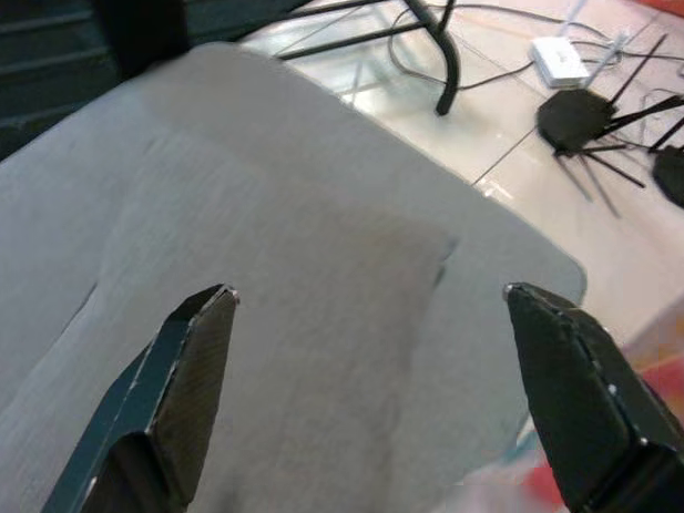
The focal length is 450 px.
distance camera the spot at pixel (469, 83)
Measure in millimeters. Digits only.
1055

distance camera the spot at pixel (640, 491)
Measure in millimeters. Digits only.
68

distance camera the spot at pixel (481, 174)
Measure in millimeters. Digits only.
936

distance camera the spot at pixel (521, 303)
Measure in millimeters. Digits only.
106

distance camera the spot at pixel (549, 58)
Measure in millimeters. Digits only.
1083

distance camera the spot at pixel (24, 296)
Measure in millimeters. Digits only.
381

